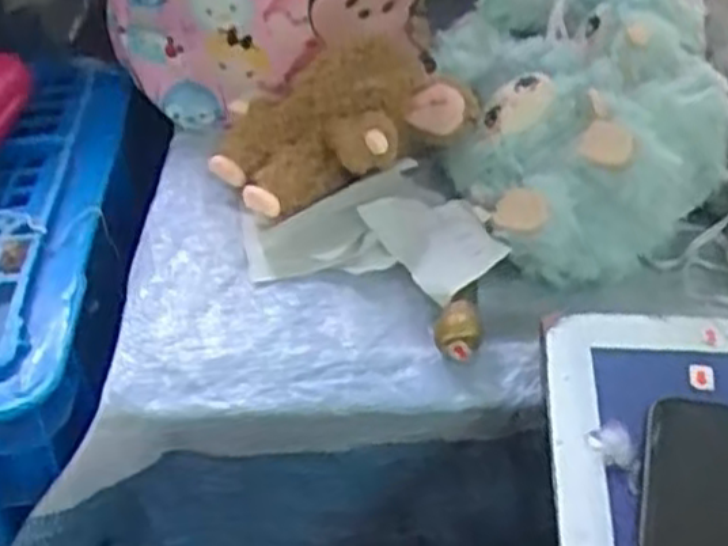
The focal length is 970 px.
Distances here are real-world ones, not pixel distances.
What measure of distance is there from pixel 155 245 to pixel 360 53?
147mm

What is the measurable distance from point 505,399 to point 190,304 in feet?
0.514

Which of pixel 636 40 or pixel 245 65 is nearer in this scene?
pixel 636 40

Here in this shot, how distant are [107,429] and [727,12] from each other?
400 millimetres

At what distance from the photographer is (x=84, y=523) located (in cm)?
47.8

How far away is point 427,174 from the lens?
1.717 ft

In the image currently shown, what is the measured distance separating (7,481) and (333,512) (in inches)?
6.42

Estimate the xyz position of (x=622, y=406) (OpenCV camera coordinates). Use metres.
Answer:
(0.103, 0.053, 0.386)

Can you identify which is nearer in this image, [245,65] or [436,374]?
[436,374]

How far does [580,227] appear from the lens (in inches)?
17.96

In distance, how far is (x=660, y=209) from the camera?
1.521 ft

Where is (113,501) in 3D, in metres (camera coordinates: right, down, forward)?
(-0.122, 0.111, 0.474)

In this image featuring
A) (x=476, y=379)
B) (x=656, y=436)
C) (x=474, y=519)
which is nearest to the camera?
(x=656, y=436)

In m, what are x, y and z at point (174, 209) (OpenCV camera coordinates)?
(-0.101, -0.034, 0.523)

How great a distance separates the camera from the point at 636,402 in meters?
0.386

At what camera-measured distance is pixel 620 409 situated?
386 mm

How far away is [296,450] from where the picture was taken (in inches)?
17.57

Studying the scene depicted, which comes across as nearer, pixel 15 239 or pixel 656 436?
pixel 656 436

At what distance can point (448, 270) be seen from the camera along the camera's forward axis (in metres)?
0.460

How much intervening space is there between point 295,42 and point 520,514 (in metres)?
0.311

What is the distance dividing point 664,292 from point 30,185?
344mm

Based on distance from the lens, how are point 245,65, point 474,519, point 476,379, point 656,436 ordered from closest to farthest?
point 656,436
point 476,379
point 474,519
point 245,65

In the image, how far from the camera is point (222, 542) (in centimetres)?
50.3
